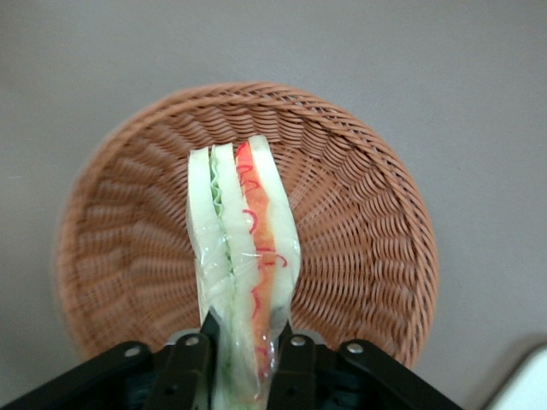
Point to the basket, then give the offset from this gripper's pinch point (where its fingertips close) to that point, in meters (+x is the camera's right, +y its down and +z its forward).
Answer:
(359, 222), offset (0.085, -0.041, 0.124)

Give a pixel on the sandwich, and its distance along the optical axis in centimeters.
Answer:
(244, 248), 14.2 centimeters

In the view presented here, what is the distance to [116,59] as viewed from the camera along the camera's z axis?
0.966ft

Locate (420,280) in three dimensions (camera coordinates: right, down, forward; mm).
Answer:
(106, 52, 243)

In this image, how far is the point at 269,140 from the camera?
0.280 meters

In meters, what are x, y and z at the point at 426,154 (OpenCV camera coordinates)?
(0.133, -0.049, 0.293)

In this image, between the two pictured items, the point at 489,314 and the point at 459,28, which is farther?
the point at 489,314

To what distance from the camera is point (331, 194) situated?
28.5cm

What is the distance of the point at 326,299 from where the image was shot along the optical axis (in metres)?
0.294

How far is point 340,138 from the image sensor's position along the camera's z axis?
0.242 m

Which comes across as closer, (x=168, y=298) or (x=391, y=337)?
(x=391, y=337)

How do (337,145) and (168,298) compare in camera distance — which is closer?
(337,145)

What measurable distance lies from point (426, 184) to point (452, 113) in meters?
0.065

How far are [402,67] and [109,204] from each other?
0.274 meters

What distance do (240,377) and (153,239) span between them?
20.5 cm

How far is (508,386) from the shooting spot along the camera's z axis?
1.009 feet

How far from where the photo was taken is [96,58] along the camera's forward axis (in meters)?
0.295

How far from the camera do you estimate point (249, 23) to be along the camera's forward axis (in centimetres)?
28.8

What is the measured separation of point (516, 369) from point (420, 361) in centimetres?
8.9
